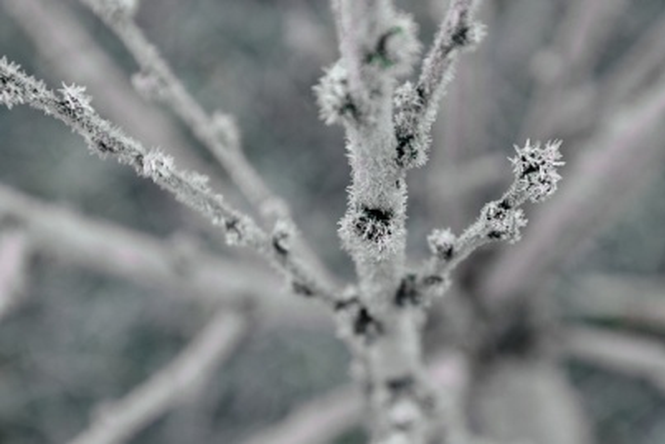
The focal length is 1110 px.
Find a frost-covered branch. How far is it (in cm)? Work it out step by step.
Position in the image: (492, 218)
Opposite edges: (408, 299), (560, 146)
Apparent span = √((560 − 408)² + (299 − 146)²) = 216 px
True span ≈ 2.8 cm
Depth = focal length × true span / apparent span = 1110 × 2.8 / 216 = 14.4 cm
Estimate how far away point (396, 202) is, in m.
0.142
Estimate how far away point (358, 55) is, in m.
0.127
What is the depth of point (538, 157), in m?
0.138
